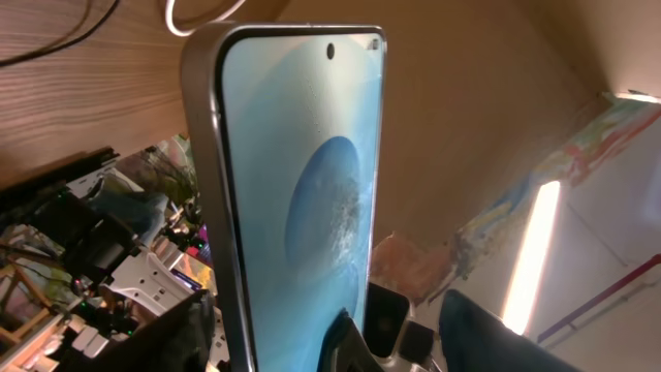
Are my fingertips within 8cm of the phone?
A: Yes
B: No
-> A
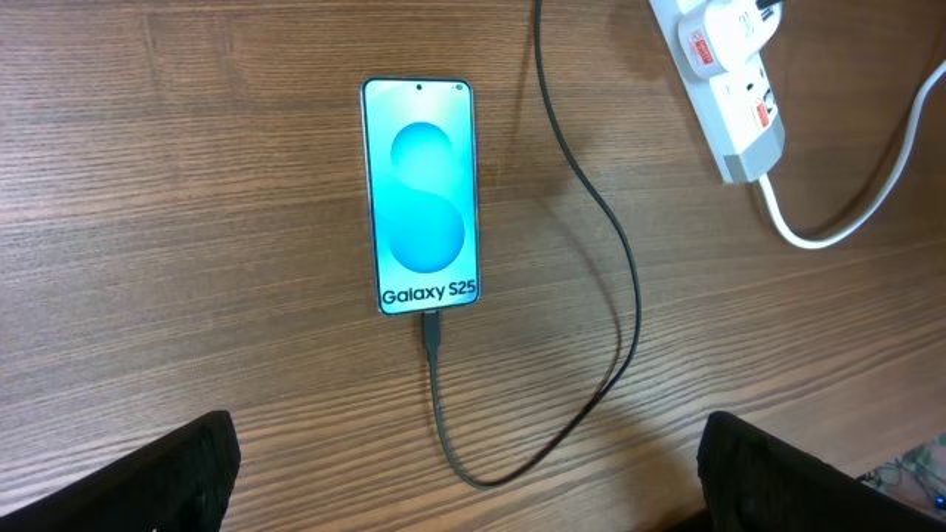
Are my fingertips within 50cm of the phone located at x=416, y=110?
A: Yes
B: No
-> A
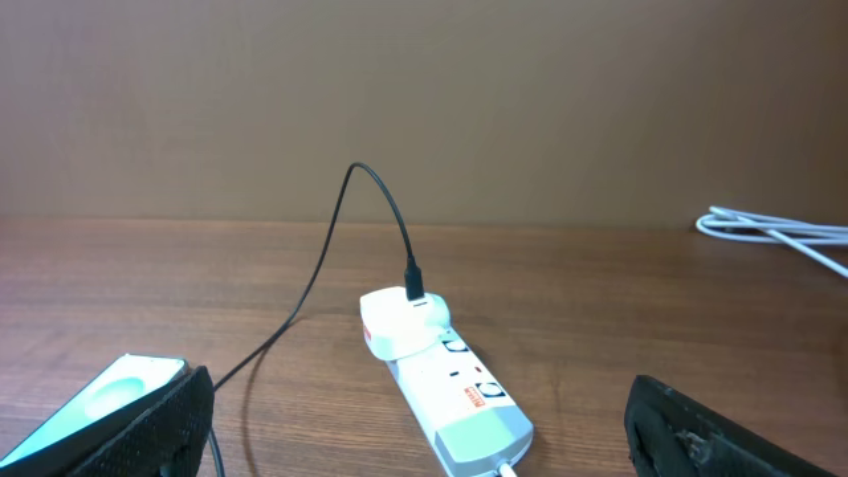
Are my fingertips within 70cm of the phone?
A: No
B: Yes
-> B
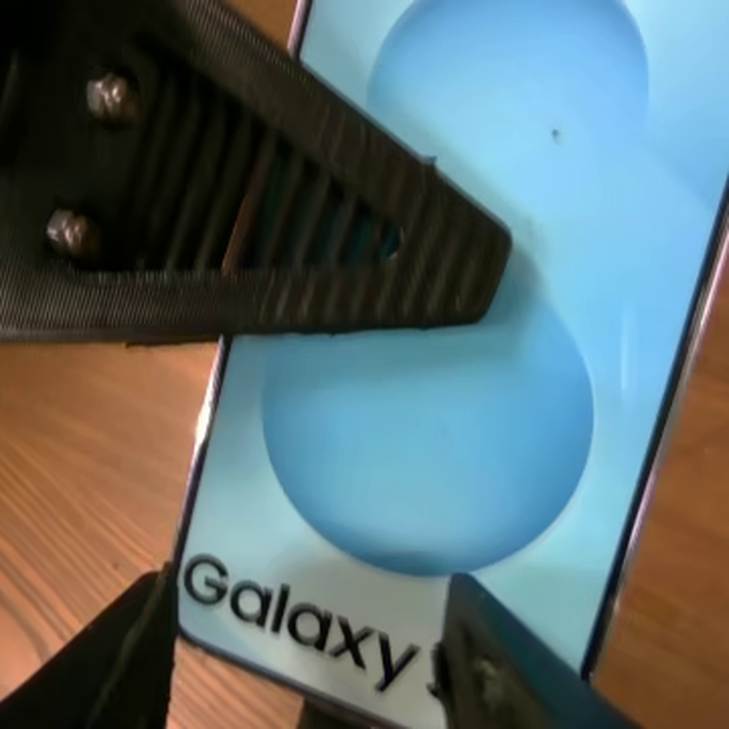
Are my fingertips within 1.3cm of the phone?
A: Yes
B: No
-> B
